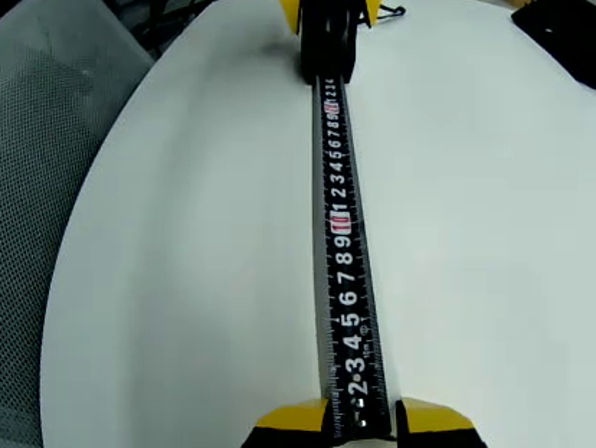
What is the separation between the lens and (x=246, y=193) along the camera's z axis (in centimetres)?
18.7

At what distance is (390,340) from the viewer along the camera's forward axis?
0.13 metres

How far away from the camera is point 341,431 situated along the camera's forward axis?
0.314 feet

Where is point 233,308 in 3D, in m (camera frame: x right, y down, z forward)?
(-0.034, 0.042, 0.149)

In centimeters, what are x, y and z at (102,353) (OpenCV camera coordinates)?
(-12.1, 7.0, 14.3)

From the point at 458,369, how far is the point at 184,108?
0.28 meters

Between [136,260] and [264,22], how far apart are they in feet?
1.14

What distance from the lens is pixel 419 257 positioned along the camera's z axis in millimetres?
153

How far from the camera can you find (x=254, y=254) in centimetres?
16.4

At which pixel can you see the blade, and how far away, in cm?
[343,236], 15.2 cm

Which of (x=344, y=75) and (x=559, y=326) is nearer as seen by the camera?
(x=559, y=326)

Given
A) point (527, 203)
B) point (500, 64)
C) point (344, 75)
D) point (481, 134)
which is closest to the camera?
point (527, 203)

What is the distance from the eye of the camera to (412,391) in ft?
0.39

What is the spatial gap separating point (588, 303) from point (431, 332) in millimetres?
116

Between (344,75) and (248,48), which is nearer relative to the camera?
(344,75)

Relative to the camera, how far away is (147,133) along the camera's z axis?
0.24m

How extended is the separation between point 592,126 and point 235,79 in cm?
38.6

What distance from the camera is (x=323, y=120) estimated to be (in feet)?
0.66
